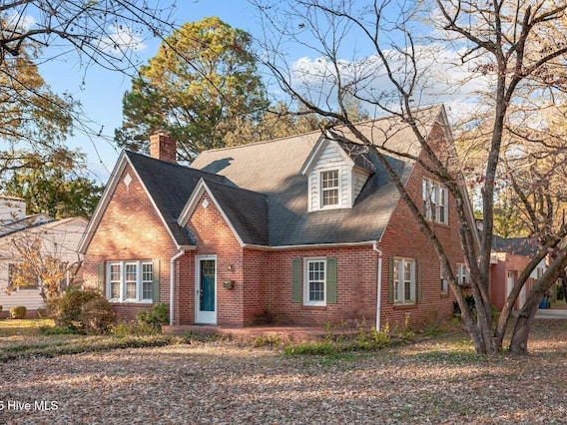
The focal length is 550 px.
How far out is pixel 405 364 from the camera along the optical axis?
1121 cm

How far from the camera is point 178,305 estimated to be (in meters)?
17.5

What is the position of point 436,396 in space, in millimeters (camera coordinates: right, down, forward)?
(2338, 2810, 8347)

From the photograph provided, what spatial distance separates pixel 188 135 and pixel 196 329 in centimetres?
2240

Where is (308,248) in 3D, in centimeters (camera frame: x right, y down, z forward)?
(80, 114, 1714)

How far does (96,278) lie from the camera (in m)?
20.0

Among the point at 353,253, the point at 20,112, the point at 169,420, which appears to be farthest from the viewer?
the point at 353,253

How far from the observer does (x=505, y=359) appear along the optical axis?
1143 centimetres

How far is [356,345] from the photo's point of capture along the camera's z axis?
13584 mm

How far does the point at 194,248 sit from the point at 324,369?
7963 mm

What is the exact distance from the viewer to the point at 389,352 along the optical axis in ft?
43.3

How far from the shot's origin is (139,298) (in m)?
18.7

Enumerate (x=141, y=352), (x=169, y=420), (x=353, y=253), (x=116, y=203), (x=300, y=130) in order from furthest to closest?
1. (x=300, y=130)
2. (x=116, y=203)
3. (x=353, y=253)
4. (x=141, y=352)
5. (x=169, y=420)

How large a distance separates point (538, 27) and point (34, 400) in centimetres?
1276

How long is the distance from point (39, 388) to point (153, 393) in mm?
2024

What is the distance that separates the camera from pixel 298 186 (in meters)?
20.0

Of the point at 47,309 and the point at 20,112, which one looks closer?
the point at 20,112

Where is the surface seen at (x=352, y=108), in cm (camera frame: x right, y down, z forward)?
(443, -667, 3498)

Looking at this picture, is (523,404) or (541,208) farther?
(541,208)

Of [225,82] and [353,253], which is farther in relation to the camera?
[225,82]

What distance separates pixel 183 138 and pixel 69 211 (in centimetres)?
919

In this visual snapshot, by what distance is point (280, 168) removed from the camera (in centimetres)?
2156

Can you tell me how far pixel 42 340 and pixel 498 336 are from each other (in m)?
12.1
